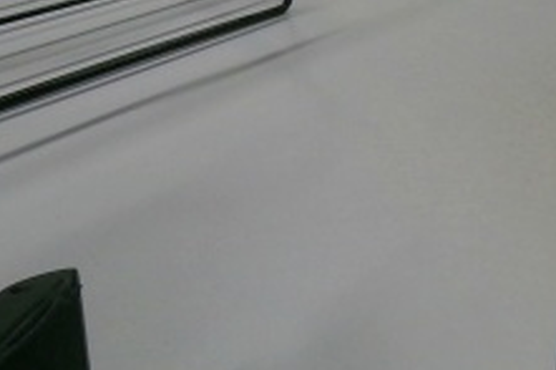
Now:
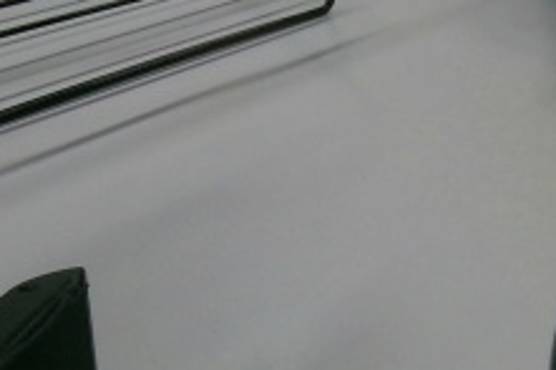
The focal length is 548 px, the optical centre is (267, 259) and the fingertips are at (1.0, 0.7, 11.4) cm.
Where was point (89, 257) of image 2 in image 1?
[61, 260]
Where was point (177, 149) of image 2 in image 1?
[132, 153]
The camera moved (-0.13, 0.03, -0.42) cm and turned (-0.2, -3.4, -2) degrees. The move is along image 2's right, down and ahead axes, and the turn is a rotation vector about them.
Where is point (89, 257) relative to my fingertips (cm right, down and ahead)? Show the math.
Same point in image 1: (61, 260)
Lens distortion: small
Without the rotation = (61, 260) rotated by (0.2, 3.4, 2) degrees = (97, 252)
Shift in x = 97 - 89 = 8 px, too small to triangulate
Estimated depth ≈ 17.1 cm
Right of the camera = (x - centre x) × depth / focal length = (89 - 267) × 17.1 / 548 = -5.6 cm
Down from the camera = (y - centre y) × depth / focal length = (257 - 259) × 17.1 / 548 = -0.1 cm
From the fingertips = (right, down, depth) - fingertips = (-5.6, -0.1, 17.1) - (1.0, 0.7, 11.4) = (-6.6, -0.8, 5.7) cm
Between the fingers? no
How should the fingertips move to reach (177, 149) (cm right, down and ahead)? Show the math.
Same point in image 1: (132, 153)
Lens distortion: small
Without the rotation = (132, 153) rotated by (0.2, 3.4, 2) degrees = (170, 148)
Shift in x = 170 - 177 = -7 px, too small to triangulate
Estimated depth ≈ 20.5 cm
Right of the camera = (x - centre x) × depth / focal length = (177 - 267) × 20.5 / 548 = -3.4 cm
Down from the camera = (y - centre y) × depth / focal length = (149 - 259) × 20.5 / 548 = -4.1 cm
From the fingertips = (right, down, depth) - fingertips = (-3.4, -4.1, 20.5) - (1.0, 0.7, 11.4) = (-4.4, -4.8, 9.1) cm
Between the fingers? no
